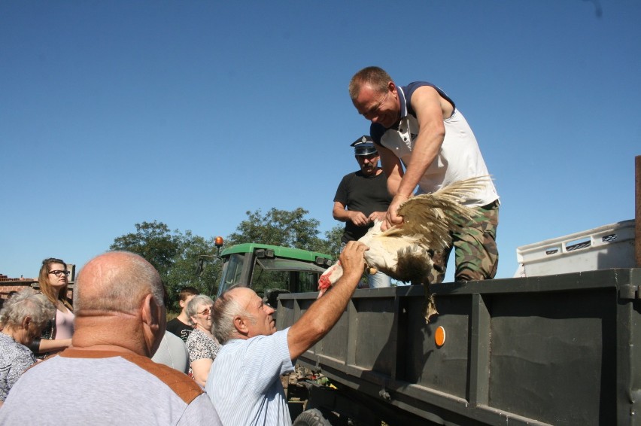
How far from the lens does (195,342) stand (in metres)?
4.70

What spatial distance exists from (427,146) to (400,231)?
19.3 inches

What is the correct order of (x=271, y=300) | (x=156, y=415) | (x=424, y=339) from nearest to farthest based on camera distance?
(x=156, y=415)
(x=424, y=339)
(x=271, y=300)

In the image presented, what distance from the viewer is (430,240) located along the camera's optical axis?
3.02 meters

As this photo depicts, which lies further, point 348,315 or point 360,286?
point 360,286

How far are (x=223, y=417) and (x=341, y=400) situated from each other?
2.49m

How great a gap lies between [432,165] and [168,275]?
3776 centimetres

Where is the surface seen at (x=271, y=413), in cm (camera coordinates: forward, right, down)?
(271, -24, 99)

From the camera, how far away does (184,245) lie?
48.0 metres

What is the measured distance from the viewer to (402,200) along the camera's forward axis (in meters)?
2.98

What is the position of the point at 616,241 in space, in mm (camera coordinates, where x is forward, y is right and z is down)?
(3523, 1900, 186)

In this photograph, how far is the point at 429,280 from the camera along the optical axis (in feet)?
10.3

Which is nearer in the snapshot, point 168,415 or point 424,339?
point 168,415

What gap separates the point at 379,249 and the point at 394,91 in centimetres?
101

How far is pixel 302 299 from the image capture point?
567 cm

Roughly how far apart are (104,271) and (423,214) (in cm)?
174

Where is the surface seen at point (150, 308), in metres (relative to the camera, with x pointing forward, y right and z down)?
(1.75, -0.54, 0.31)

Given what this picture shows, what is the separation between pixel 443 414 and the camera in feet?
9.63

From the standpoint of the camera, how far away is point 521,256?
4.48 meters

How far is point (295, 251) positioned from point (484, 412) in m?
7.05

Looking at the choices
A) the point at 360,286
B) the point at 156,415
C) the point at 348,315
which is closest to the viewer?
the point at 156,415

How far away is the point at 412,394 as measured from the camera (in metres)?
3.20
